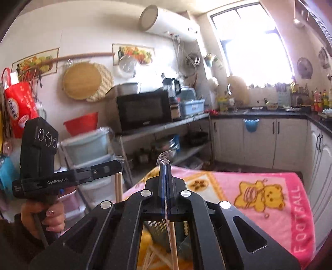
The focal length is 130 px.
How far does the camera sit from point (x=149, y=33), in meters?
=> 1.319 meters
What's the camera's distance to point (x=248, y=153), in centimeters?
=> 126.6 centimeters
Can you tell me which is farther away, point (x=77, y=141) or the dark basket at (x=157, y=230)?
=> point (x=77, y=141)
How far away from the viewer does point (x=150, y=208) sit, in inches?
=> 2.7 inches
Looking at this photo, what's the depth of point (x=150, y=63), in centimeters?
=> 137.5 centimeters
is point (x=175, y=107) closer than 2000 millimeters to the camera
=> yes
